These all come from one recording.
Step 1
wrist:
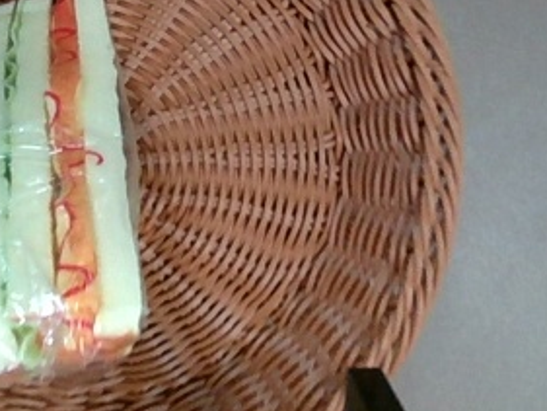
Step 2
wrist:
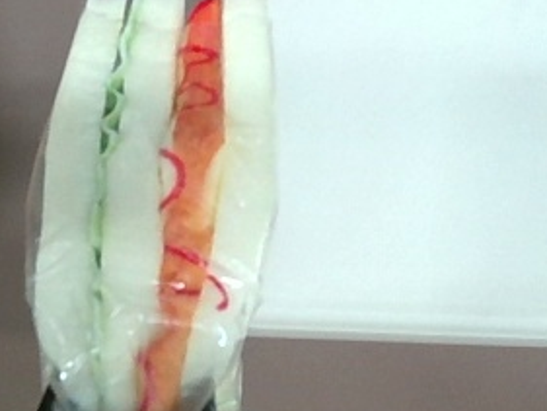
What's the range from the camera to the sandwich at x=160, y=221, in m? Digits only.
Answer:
0.137
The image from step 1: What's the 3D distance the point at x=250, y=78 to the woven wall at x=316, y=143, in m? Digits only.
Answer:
0.039
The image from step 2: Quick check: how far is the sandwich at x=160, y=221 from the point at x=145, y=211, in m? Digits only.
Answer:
0.004
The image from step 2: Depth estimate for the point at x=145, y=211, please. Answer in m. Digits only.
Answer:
0.138
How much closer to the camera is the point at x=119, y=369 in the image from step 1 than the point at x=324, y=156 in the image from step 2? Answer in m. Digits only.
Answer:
0.157
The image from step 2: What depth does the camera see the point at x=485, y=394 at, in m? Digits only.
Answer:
0.547
